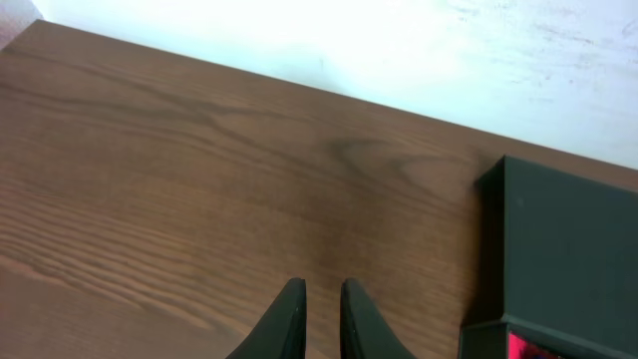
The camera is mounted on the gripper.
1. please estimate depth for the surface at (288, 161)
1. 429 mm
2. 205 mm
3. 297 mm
1.
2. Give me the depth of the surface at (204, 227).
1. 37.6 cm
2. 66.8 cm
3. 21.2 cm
1.
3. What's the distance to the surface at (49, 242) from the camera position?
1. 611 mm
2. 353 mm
2.
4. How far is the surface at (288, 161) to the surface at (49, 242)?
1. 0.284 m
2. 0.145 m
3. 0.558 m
1.
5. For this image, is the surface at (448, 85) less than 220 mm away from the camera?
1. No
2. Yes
1.
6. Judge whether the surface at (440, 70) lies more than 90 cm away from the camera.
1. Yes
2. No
2.
